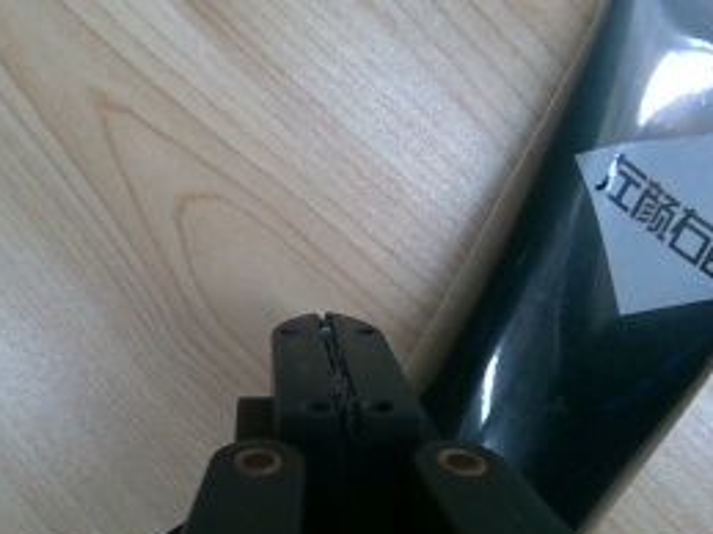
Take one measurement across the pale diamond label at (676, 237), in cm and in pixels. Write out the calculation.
Actual size ≈ 2.9 cm
Opposite edges: (649, 140), (695, 302)
Size in pixels = √((695 - 649)² + (302 - 140)²) = 168 px
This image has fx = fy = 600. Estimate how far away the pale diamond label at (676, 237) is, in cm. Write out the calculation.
Distance = focal length · actual size / size in pixels = 600 · 2.9 / 168 = 10.4 cm
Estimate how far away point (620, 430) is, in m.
0.104
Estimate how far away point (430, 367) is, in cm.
9.6
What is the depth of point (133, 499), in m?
0.137
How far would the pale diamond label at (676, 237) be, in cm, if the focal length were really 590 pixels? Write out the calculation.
Distance = focal length · actual size / size in pixels = 590 · 2.9 / 168 = 10.2 cm
